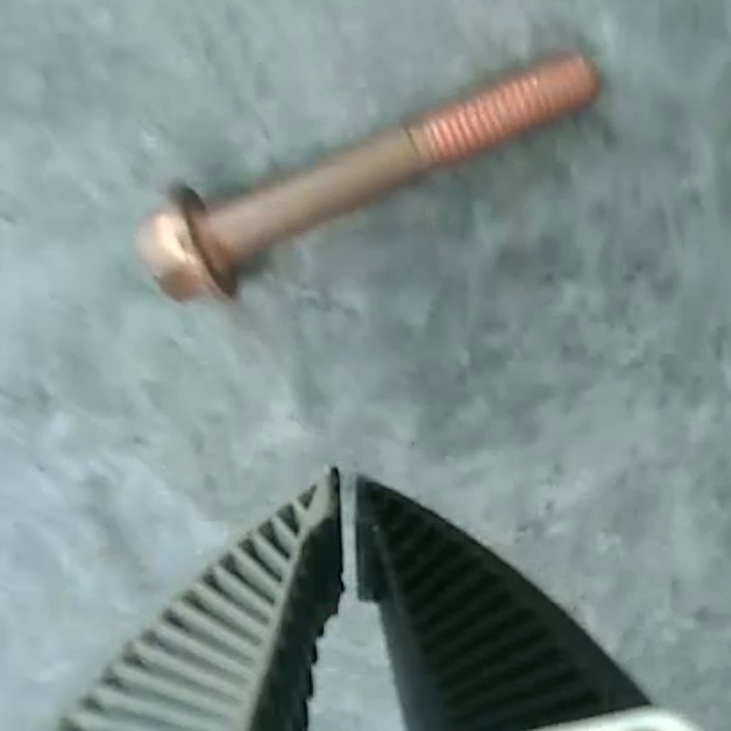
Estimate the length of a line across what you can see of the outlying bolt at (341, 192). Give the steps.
True size ≈ 7.1 cm
Opposite edges: (144, 260), (565, 116)
Size in the image = √((565 − 144)² + (260 − 116)²) = 445 px
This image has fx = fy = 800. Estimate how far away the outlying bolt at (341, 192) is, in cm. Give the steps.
Distance from the camera = focal length × true size ÷ size in the image = 800 × 7.1 ÷ 445 = 12.8 cm
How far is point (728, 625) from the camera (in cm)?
15.5
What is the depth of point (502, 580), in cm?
10.1
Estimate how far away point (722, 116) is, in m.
0.12
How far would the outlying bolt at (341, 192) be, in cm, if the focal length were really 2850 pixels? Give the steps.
Distance from the camera = focal length × true size ÷ size in the image = 2850 × 7.1 ÷ 445 = 45.5 cm
